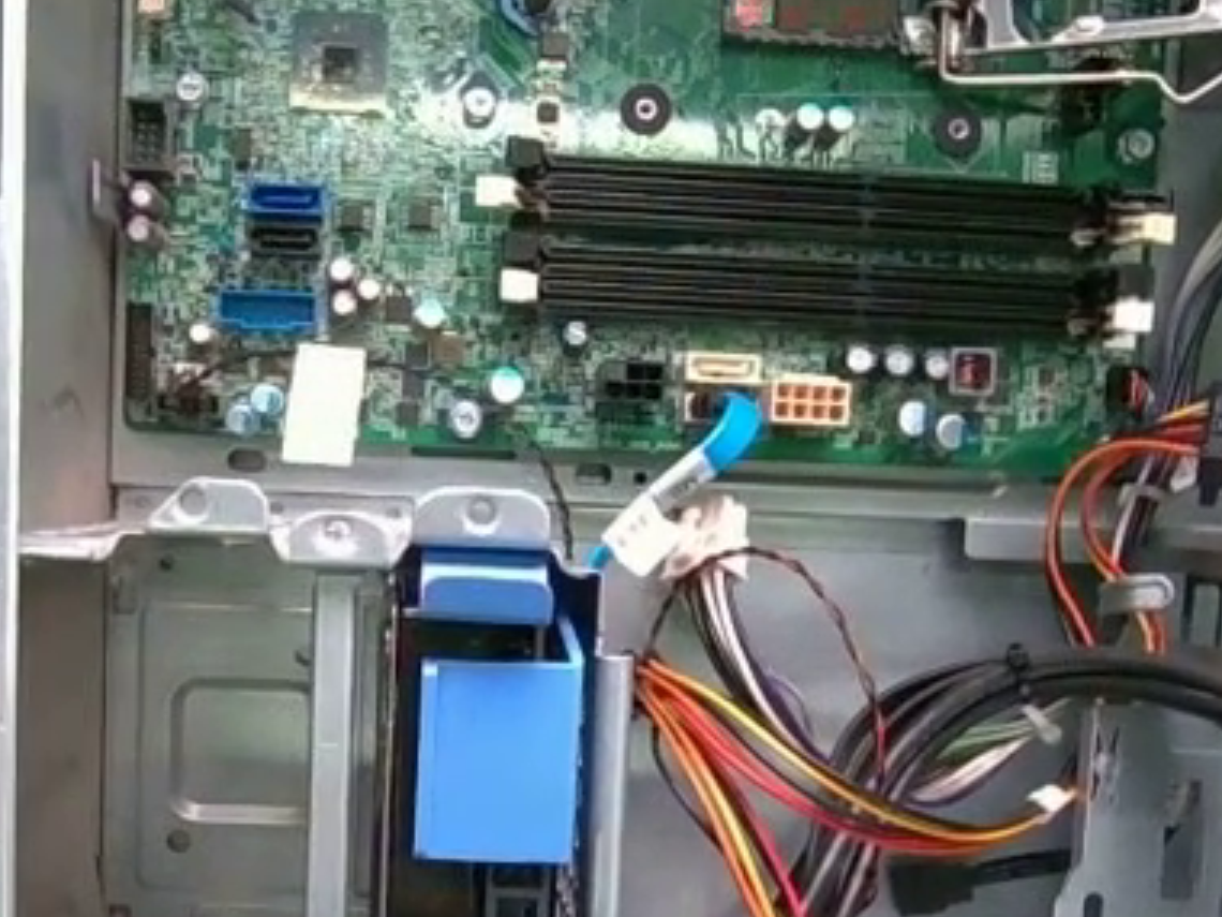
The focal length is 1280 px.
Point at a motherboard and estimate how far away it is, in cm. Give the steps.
Location: (548, 104)
Opposite edges: (123, 108), (1158, 140)
Apparent size = sqrt((1158 - 123)**2 + (140 - 108)**2) = 1035 px
True size ~ 24.1 cm
Distance = focal length * true size / apparent size = 1280 * 24.1 / 1035 = 29.8 cm
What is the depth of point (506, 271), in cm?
27.4
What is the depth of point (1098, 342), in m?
0.304
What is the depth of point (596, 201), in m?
0.289
